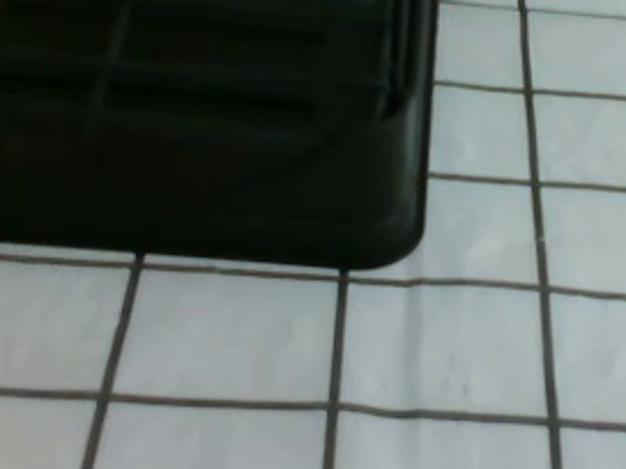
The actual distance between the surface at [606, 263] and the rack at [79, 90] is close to 153 millimetres.
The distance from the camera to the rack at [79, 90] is 391 millimetres.
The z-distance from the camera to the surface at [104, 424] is 337 millimetres.
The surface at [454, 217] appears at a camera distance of 386 millimetres.
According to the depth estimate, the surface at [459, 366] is 350 millimetres from the camera.
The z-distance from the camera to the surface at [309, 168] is 372 millimetres.
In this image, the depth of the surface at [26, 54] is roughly 401 millimetres.
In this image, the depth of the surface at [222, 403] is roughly 341 millimetres.
